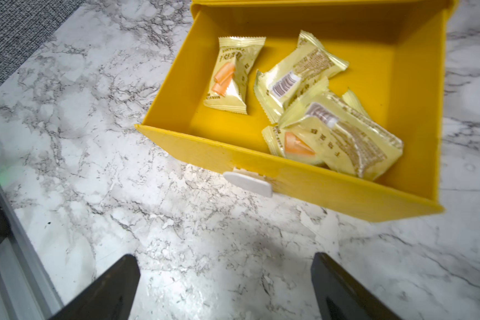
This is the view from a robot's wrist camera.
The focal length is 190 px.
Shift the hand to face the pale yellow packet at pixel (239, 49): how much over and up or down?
Right: 0.6 inches, then up: 3.9 inches.
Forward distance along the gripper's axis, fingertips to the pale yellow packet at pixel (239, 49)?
6.5 inches.
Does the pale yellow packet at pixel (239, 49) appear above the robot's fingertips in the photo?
Yes.
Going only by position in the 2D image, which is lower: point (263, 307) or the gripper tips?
Point (263, 307).
